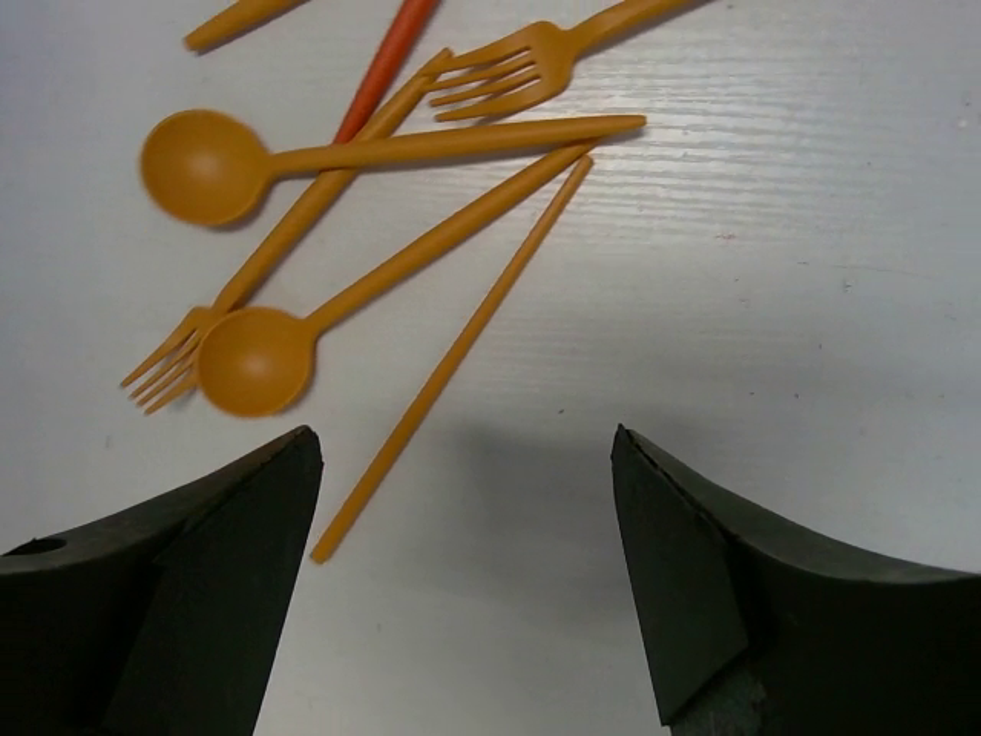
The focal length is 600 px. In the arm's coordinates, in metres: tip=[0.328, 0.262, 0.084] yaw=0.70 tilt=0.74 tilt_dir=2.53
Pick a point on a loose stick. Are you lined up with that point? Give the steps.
Loose stick: pixel (459, 350)
Where the gripper would land if it went straight down: (520, 390)
Offset right in the image ~ -0.022 m
Offset up in the image ~ 0.014 m
Image right, in the arm's axes = (cos(yaw), sin(yaw)) = (cos(0.70), sin(0.70)) = (0.765, 0.644)
Image up, in the arm's axes = (-sin(yaw), cos(yaw)) = (-0.644, 0.765)
Move = offset right * image right + offset up * image up = -0.022 * (0.765, 0.644) + 0.014 * (-0.644, 0.765) = (-0.026, -0.003) m
New position = tip + move = (0.328, 0.262) + (-0.026, -0.003) = (0.302, 0.259) m
Distance to move = sqrt((-0.026)**2 + (-0.003)**2) = 0.026 m
Lined up (within 0.02 m)? 0.026 >= 0.02, so no
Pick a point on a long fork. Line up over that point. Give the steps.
Long fork: pixel (163, 368)
Where the gripper would land if it went straight down: (520, 390)
Offset right in the image ~ -0.145 m
Offset up in the image ~ 0.003 m
Image right, in the arm's axes = (cos(yaw), sin(yaw)) = (cos(0.70), sin(0.70)) = (0.765, 0.644)
Image up, in the arm's axes = (-sin(yaw), cos(yaw)) = (-0.644, 0.765)
Move = offset right * image right + offset up * image up = -0.145 * (0.765, 0.644) + 0.003 * (-0.644, 0.765) = (-0.113, -0.091) m
New position = tip + move = (0.328, 0.262) + (-0.113, -0.091) = (0.215, 0.171) m
Distance to move = sqrt((-0.113)**2 + (-0.091)**2) = 0.145 m
Lined up before the move (within 0.02 m)? 0.145 >= 0.02, so no
